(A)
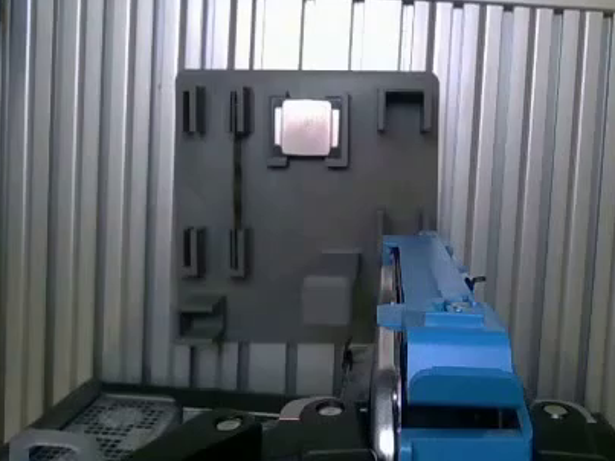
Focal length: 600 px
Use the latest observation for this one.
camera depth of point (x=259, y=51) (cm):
47
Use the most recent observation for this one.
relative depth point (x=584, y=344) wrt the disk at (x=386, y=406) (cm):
36
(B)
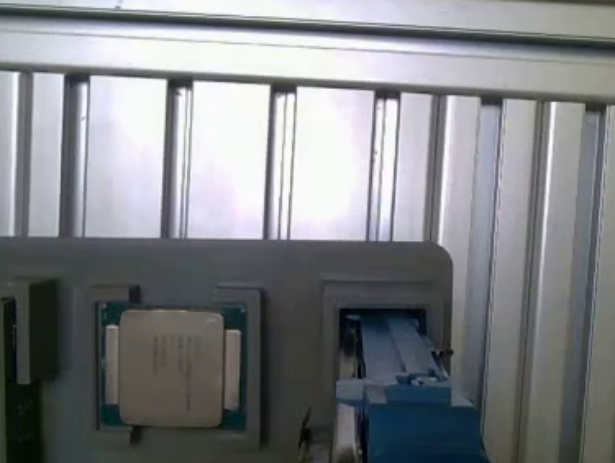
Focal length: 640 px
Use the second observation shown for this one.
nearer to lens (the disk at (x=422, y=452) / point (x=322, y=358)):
disk at (x=422, y=452)
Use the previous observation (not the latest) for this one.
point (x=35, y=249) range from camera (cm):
51
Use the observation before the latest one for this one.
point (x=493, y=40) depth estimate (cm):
45
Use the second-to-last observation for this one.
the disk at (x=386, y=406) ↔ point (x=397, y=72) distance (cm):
38
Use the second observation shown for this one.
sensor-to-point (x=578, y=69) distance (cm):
24
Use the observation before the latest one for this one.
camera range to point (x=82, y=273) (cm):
51
